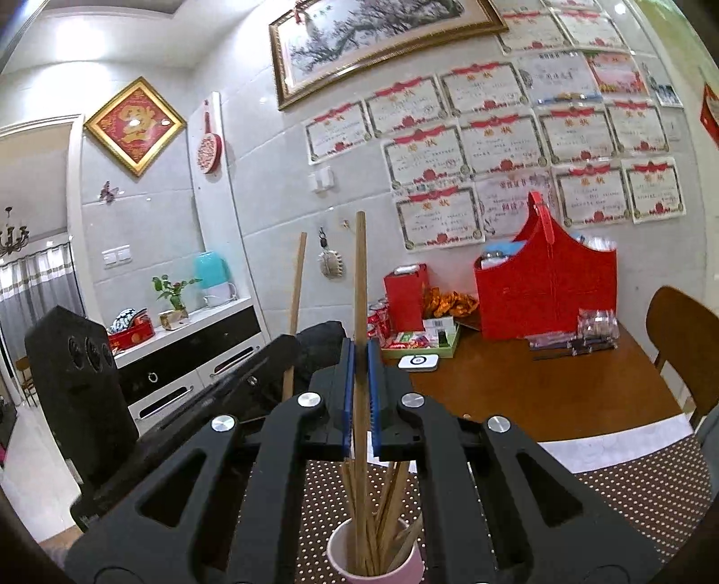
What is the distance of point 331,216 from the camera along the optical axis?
3.453 ft

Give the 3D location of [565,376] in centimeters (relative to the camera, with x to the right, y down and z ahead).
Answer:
(42.1, 20.5, 42.9)

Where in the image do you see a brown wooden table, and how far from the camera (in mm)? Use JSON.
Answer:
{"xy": [562, 404], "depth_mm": 361}

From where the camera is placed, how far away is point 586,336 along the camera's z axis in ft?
1.65

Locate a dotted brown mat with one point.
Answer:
[629,490]

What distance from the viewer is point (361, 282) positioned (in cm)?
15.5

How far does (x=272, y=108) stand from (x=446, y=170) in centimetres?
83.2

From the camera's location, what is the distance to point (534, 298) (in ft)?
1.97

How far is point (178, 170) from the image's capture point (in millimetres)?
1302

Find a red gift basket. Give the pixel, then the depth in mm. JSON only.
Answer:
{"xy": [544, 292], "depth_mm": 584}

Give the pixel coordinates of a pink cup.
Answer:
[407, 568]

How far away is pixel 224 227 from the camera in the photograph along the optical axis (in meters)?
1.34

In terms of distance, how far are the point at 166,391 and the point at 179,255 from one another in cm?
76.9

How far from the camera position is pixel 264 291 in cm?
134.1

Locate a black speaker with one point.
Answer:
(72,369)

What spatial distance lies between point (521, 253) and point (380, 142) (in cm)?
59.8

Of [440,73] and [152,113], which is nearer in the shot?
[440,73]

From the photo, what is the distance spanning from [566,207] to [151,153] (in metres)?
1.93

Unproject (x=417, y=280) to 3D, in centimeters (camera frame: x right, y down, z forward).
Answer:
(16.9, 1.1, 82.5)

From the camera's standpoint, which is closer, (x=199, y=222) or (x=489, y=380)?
(x=489, y=380)

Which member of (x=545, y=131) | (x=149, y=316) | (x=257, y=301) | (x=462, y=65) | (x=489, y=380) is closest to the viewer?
(x=489, y=380)

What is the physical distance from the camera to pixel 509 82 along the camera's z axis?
0.62m
